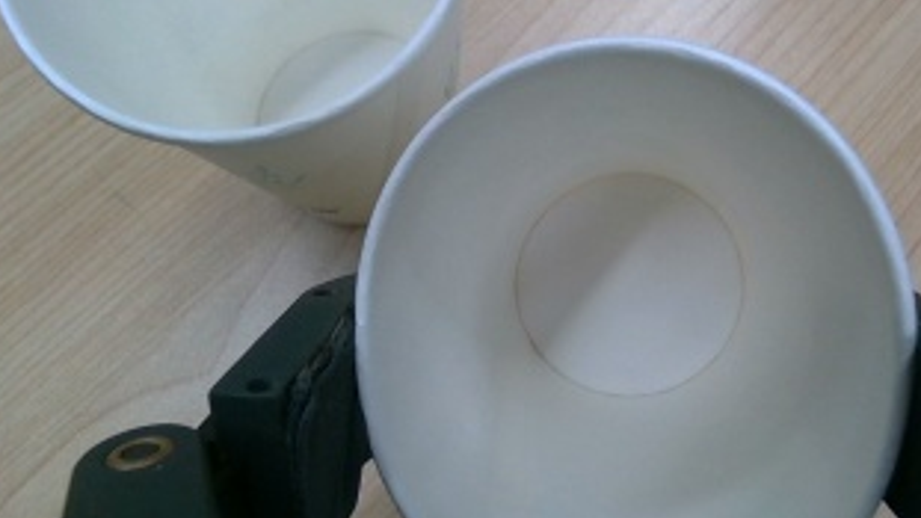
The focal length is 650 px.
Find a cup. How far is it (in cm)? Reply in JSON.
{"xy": [638, 306], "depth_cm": 13.5}
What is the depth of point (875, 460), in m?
0.081
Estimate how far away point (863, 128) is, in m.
0.176
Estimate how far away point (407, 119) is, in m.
0.092
